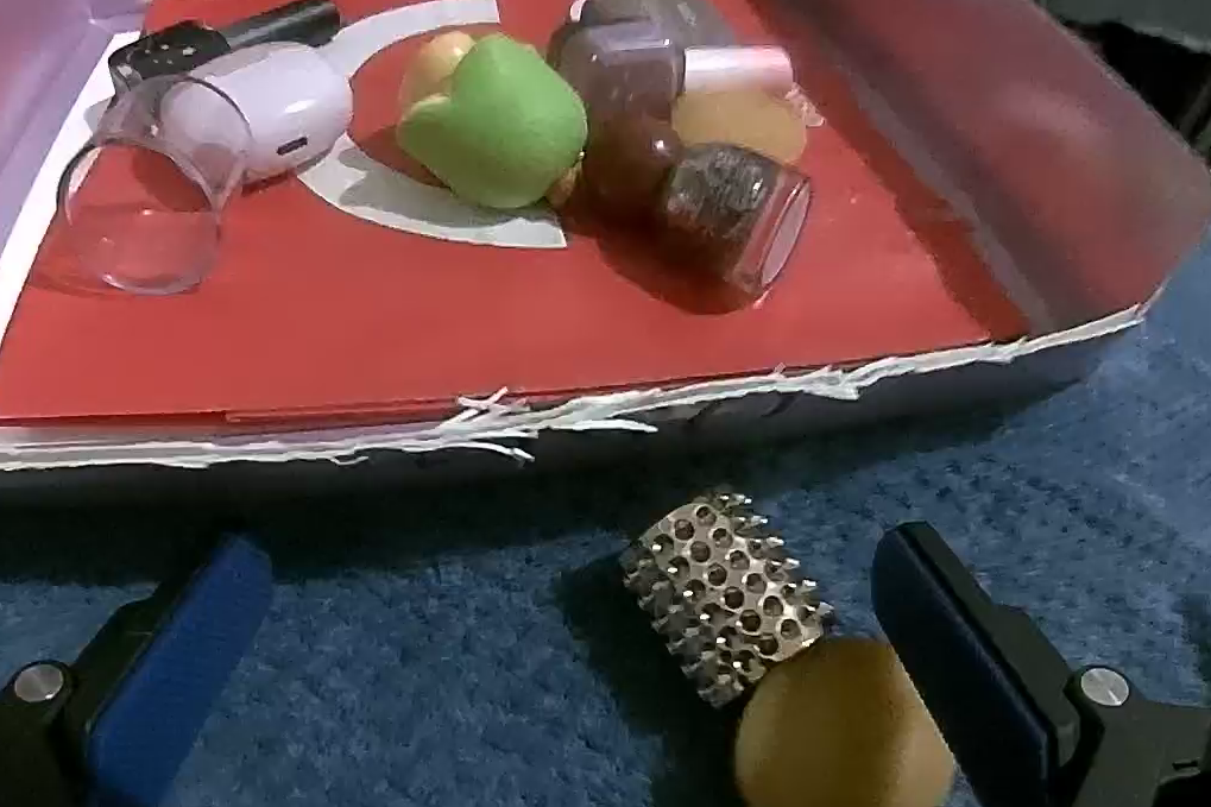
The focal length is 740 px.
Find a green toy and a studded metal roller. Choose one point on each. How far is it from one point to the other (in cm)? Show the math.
Green toy: pixel (503, 131), depth ≈ 16.3 cm
Studded metal roller: pixel (729, 594), depth ≈ 10.4 cm
Difference across the image ≈ 9.3 cm
Depth difference = 16.3 - 10.4 = 5.9 cm
Distance = sqrt(difference across the image^2 + depth difference^2) = sqrt(9.3^2 + 5.9^2) = 11.0 cm
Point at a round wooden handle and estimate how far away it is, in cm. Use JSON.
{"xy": [847, 749], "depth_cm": 8.6}
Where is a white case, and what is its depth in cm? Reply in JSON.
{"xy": [265, 119], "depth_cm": 16.4}
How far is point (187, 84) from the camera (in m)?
0.165
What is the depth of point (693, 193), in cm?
16.3
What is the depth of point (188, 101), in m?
0.162
